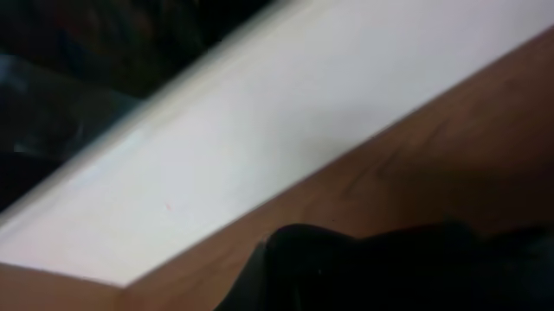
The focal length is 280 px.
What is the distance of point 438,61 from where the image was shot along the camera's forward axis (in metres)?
0.59

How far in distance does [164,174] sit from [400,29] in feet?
1.79

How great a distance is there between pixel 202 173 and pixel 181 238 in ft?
0.85

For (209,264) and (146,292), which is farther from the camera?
(146,292)

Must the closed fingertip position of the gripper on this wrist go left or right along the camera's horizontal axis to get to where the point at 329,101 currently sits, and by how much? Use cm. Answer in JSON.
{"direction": "right", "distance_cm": 10.5}

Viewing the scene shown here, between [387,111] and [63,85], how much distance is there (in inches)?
25.11

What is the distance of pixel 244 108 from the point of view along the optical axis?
0.54m

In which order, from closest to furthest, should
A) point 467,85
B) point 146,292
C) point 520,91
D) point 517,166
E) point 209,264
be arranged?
1. point 517,166
2. point 520,91
3. point 467,85
4. point 209,264
5. point 146,292

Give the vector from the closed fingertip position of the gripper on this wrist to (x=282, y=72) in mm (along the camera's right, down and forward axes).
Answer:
(7, -185, 411)

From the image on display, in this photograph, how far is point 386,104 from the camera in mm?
637

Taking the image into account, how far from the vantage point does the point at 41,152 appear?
52.7cm

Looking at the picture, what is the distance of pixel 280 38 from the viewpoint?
0.47 m

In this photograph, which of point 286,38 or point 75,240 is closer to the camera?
point 286,38

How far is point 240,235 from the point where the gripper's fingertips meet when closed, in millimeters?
676

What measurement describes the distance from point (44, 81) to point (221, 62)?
28.1 cm

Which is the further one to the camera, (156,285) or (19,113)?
(156,285)

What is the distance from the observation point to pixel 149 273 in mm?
831

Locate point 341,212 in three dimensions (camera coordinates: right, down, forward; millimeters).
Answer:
(141, 129, 635)

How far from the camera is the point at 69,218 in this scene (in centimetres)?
60.3

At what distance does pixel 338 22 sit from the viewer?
0.47 meters

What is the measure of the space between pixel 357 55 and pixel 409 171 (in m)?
0.27

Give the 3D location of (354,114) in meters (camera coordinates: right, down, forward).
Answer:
(0.168, -0.093, 0.629)

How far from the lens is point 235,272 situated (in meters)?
0.69

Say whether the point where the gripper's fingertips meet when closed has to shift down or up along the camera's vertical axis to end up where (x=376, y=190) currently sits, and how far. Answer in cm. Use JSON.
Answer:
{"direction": "down", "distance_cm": 4.3}

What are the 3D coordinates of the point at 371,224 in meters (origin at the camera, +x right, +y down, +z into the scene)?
(0.194, 0.143, 0.588)

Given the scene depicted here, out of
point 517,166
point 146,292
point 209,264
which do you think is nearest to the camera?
point 517,166

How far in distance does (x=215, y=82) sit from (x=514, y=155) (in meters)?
0.57
